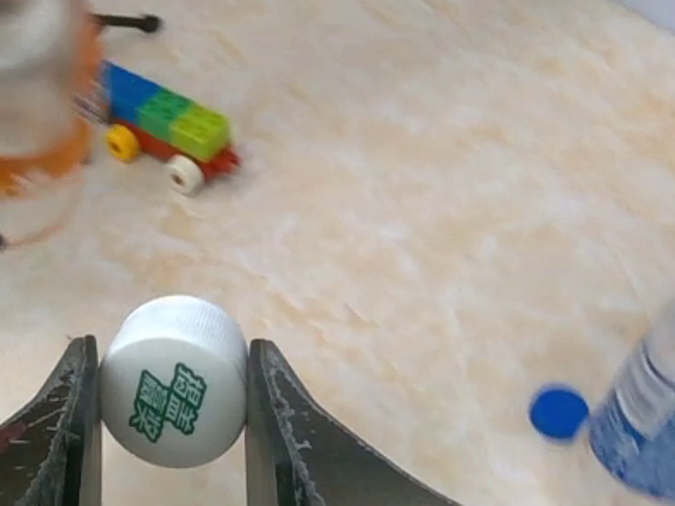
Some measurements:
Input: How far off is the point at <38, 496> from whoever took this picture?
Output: 7.3 centimetres
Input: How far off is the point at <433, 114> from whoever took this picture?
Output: 61.7 centimetres
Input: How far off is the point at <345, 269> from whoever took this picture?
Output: 51.0 centimetres
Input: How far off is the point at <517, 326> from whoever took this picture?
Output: 48.9 centimetres
